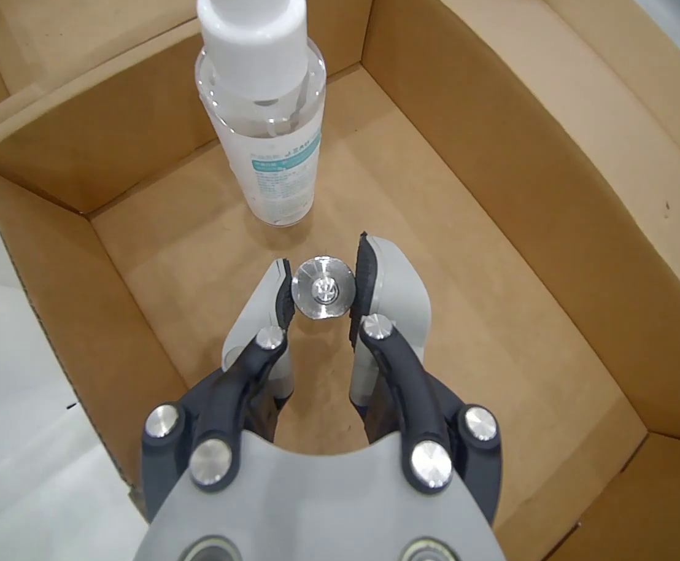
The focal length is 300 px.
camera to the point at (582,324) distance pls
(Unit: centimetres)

Maybe 17.6 centimetres.

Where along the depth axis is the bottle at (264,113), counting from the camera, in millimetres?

I'd estimate 81 millimetres.

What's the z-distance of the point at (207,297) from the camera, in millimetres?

It's about 161 millimetres away.

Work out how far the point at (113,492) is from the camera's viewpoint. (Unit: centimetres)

The camera is 14.6 centimetres from the point at (113,492).

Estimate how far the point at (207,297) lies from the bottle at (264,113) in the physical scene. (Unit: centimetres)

approx 11.2 centimetres

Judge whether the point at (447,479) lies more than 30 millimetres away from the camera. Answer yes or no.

yes

